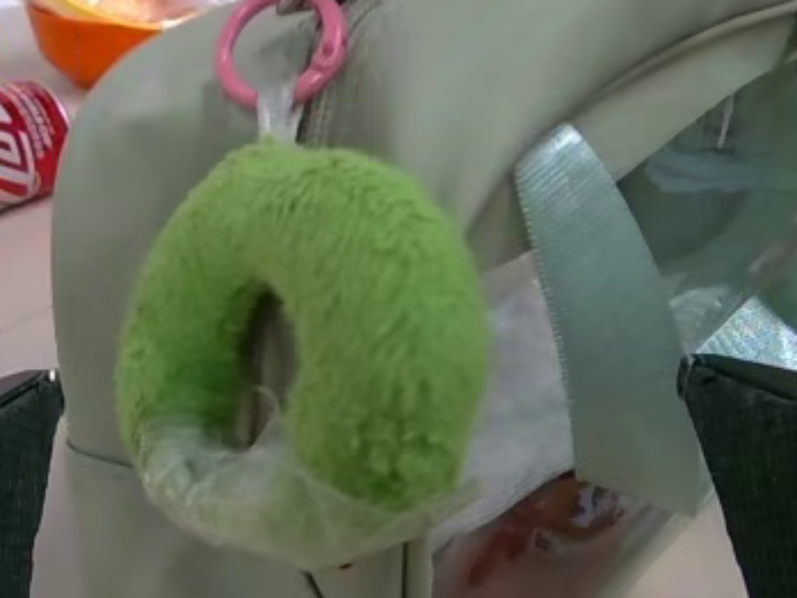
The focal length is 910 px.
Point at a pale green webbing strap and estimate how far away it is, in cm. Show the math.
Location: (606, 309)
Endpoints: (555, 335), (672, 310)
Span in pixels = sqrt((672 - 555)**2 + (335 - 310)**2) = 120 px
Actual span ~ 2.2 cm
Depth = focal length * actual span / span in pixels = 910 * 2.2 / 120 = 16.7 cm
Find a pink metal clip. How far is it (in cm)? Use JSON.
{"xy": [277, 37], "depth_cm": 14.6}
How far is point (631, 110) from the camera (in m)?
0.16
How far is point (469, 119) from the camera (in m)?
0.14
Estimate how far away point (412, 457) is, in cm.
9.9
